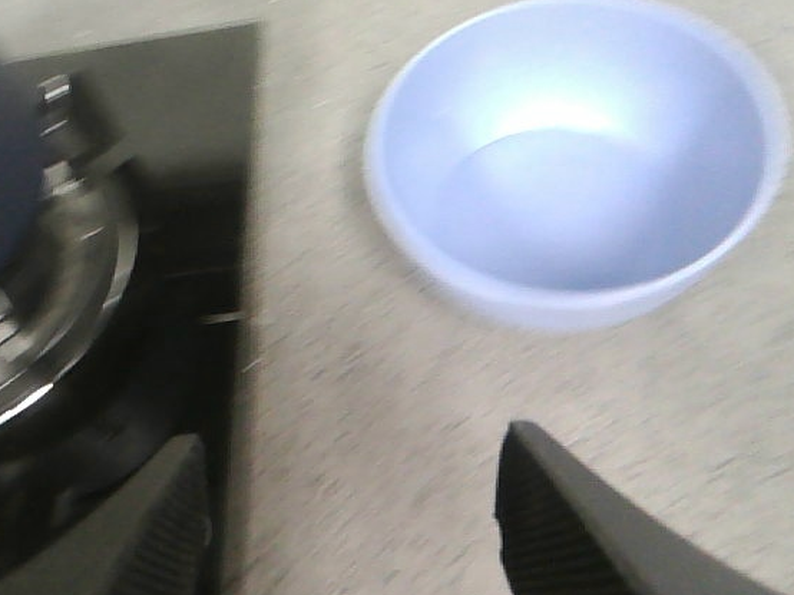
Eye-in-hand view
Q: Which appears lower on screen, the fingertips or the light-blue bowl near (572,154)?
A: The fingertips.
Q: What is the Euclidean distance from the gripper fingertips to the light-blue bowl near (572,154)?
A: 261 mm.
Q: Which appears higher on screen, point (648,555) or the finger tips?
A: The finger tips.
